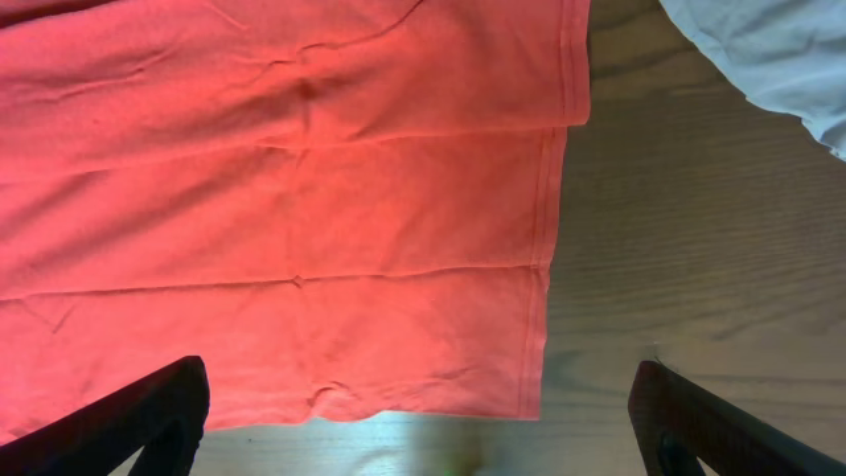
In the left-right direction, the orange cloth seen at column 280, row 160 is displaced from the claw by 8.0 cm left.
Along the gripper's pointing direction, the orange cloth seen at column 280, row 160 lies ahead of the fingertips by 16.9 cm.
